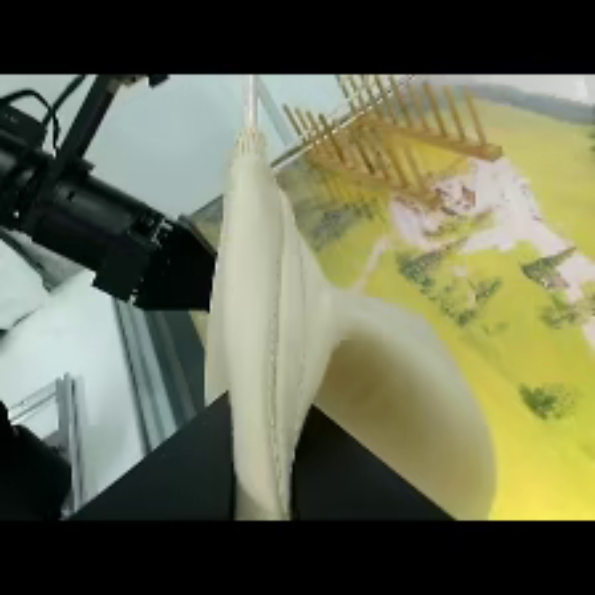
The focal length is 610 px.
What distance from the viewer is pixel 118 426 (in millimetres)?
765

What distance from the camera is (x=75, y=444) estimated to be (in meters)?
0.764

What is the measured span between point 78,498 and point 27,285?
0.618 metres

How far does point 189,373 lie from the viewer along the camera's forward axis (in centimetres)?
77.9

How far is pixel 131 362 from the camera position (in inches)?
34.13

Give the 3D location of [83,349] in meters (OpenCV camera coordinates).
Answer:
(-0.278, 0.030, 0.968)

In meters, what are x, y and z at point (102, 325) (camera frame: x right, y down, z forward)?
(-0.256, -0.008, 0.998)

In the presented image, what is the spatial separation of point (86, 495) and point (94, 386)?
0.671 ft

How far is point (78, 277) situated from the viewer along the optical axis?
1.201 meters

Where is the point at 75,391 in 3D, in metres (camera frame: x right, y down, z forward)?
(-0.264, 0.089, 0.879)

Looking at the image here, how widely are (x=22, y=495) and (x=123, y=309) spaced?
0.408m

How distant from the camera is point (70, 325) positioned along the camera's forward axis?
41.65 inches

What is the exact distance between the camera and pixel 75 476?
71.1 cm

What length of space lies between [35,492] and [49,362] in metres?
0.365

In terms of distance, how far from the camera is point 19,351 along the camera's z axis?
107.4 centimetres

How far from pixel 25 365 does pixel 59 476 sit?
1.270 feet

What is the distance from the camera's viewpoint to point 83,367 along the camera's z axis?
0.922 metres
